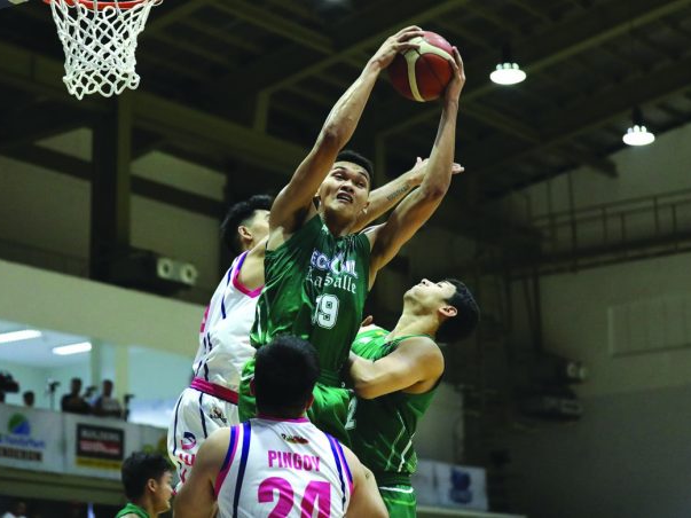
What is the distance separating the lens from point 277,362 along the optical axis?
15.4 feet

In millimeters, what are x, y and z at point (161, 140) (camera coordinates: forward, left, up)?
(26342, 3720, 2392)

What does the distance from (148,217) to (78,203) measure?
1.75 m

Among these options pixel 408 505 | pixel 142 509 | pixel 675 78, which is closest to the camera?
pixel 408 505

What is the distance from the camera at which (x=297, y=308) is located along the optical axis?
5.56 m

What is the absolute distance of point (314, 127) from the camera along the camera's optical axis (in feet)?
94.4

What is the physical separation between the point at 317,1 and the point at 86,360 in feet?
30.9

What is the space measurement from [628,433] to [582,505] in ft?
6.88

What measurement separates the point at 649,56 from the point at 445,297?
76.3 ft

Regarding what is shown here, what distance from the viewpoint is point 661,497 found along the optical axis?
29.8 m

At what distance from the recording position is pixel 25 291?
21.3 meters

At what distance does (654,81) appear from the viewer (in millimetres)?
28172

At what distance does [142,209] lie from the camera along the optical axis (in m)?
27.3

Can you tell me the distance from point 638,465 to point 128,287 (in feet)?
44.0

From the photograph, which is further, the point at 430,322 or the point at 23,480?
the point at 23,480

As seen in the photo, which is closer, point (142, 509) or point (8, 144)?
point (142, 509)

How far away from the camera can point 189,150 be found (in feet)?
93.3

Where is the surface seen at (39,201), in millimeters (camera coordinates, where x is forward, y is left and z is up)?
(25290, 5928, 1121)

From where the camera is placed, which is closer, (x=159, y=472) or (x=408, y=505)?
(x=408, y=505)

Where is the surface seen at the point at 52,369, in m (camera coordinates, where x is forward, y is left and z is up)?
(28.18, 6.33, -2.39)

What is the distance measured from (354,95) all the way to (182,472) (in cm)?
245

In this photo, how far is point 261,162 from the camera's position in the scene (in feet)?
84.6

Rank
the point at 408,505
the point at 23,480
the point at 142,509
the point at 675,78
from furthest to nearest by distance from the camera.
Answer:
the point at 675,78, the point at 23,480, the point at 142,509, the point at 408,505
